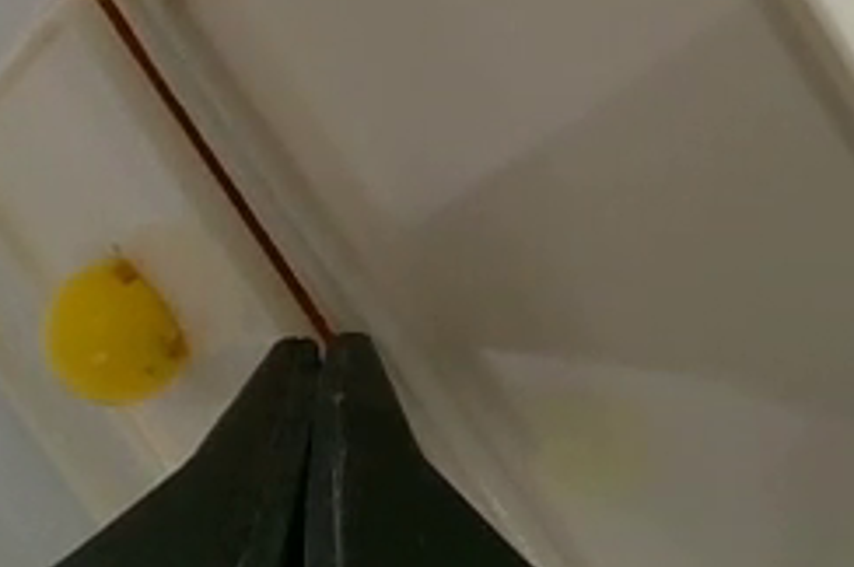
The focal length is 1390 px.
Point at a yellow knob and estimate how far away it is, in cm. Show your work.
Position in the image: (113, 341)
Endpoints: (69, 277), (149, 396)
Apparent size = √((149 − 69)² + (396 − 277)²) = 143 px
Actual size ≈ 1.9 cm
Depth = focal length × actual size / apparent size = 1390 × 1.9 / 143 = 18.5 cm
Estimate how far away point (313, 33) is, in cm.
12.6
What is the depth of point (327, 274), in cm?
15.0
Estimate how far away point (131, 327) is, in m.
0.181
